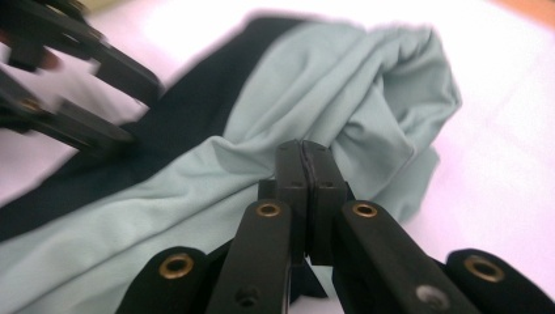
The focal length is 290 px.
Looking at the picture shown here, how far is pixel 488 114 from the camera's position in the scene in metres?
0.225

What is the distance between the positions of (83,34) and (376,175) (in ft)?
0.623

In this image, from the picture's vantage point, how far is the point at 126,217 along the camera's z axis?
6.66 inches

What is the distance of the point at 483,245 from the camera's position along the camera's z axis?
17.6 centimetres

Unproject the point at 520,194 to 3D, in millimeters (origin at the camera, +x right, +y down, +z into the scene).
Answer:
(167, 26, 194)

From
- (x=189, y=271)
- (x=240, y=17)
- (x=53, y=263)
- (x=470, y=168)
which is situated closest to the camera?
(x=189, y=271)

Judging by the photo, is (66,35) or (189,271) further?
(66,35)

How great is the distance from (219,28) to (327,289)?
23.5 cm

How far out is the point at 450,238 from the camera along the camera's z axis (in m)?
0.177

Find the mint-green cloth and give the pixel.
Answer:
(314, 98)

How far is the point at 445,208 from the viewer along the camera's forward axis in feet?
0.613

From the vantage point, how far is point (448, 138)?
0.213m

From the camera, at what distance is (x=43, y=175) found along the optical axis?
189 millimetres

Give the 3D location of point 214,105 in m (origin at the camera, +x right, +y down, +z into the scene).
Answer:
(-0.047, -0.038, 0.212)

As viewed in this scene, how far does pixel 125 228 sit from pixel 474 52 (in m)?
0.316

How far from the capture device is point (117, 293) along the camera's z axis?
153 mm

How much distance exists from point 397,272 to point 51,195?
210 mm

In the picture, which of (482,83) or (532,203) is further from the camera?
(482,83)
